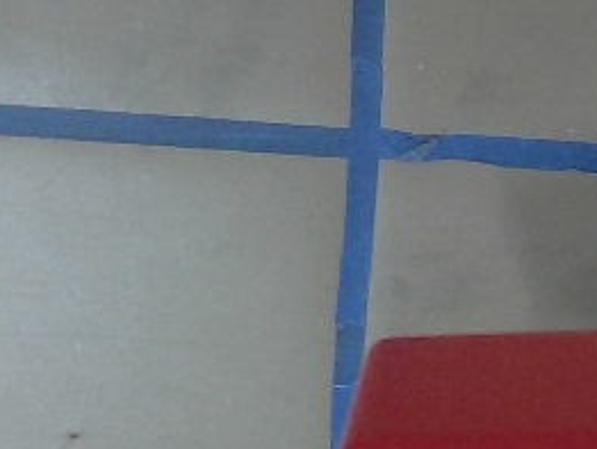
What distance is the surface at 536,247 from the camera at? 342 millimeters
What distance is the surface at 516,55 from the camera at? 326 millimeters
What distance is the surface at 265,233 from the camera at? 352 millimeters
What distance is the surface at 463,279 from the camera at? 348 millimeters
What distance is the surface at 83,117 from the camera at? 348 millimeters
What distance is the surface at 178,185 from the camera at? 351 millimeters
